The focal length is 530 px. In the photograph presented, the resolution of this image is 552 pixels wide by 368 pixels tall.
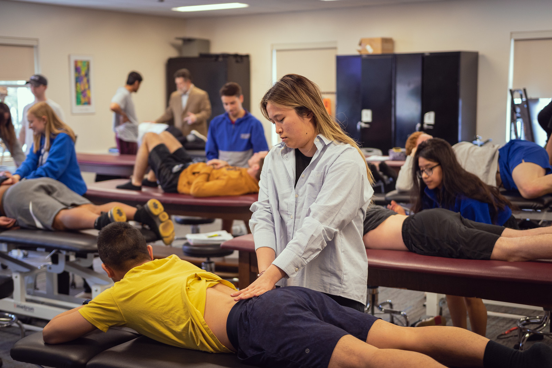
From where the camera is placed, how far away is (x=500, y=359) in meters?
1.42

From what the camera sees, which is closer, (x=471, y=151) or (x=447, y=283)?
(x=447, y=283)

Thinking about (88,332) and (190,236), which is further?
(190,236)

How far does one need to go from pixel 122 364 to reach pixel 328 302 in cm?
68

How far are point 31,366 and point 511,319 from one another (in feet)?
9.14

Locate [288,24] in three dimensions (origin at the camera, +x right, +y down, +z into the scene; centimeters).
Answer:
(21, -263, 879)

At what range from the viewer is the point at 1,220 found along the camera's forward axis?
3252 mm

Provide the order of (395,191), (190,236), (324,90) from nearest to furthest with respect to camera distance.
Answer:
(190,236) < (395,191) < (324,90)

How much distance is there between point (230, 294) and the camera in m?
1.71

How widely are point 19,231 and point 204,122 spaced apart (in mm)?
4303

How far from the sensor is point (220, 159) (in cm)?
468

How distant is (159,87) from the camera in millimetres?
9422

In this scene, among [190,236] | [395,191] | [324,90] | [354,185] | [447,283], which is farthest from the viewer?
[324,90]

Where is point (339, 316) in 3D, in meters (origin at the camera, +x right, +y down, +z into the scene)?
(0.19, 0.40, 1.63)

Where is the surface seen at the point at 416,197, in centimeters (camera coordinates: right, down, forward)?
(78, 8, 293)

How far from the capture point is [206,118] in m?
7.07

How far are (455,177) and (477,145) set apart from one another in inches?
76.9

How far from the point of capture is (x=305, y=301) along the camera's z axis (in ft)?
5.27

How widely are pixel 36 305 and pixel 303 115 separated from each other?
7.31 ft

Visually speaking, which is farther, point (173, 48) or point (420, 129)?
point (173, 48)

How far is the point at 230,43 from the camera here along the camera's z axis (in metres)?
9.38

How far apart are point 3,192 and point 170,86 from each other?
621cm

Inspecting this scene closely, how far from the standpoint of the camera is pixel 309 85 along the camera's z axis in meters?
1.70
